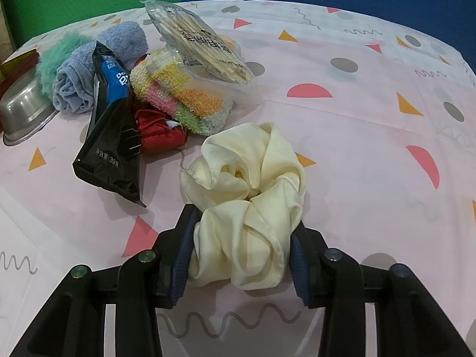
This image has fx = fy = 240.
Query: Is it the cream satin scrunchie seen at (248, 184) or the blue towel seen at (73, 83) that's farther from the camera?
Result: the blue towel
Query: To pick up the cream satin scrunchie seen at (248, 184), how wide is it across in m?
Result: 0.042 m
